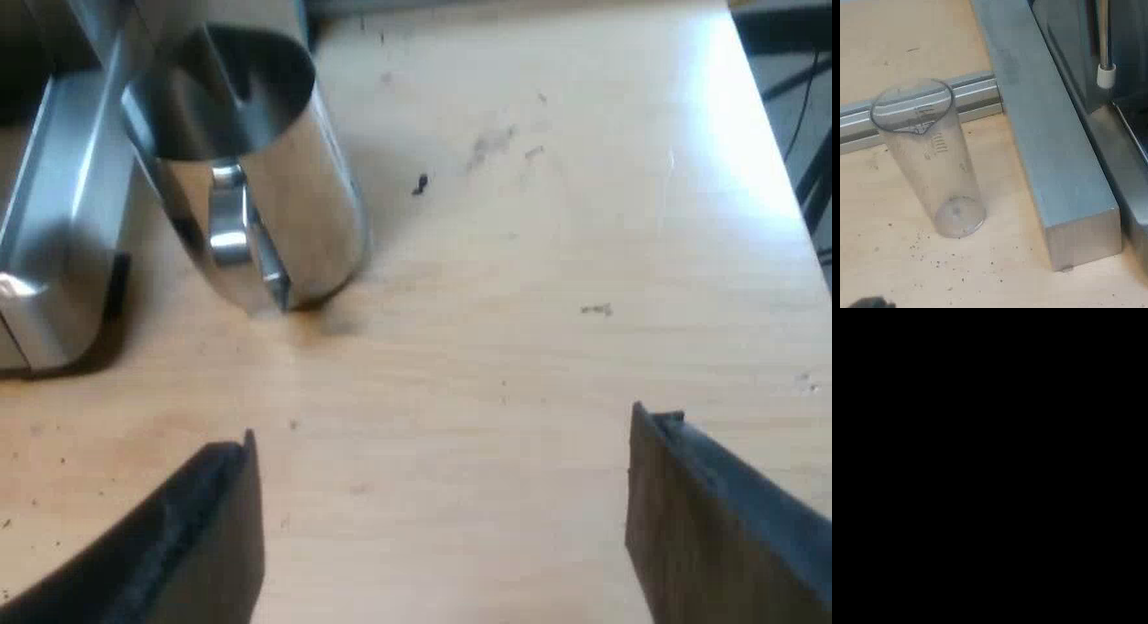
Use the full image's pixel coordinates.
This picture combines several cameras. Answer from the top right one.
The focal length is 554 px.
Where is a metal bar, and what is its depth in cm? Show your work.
Position in the image: (1044, 142)
Opposite edges: (1010, 120), (1071, 101)
Span in the image = √((1071 - 1010)² + (120 - 101)²) = 64 px
True span ≈ 5.0 cm
Distance = focal length × true span / span in the image = 554 × 5.0 / 64 = 43.3 cm
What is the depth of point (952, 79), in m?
0.505
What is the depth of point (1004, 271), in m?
0.399
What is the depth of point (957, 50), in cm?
58.2
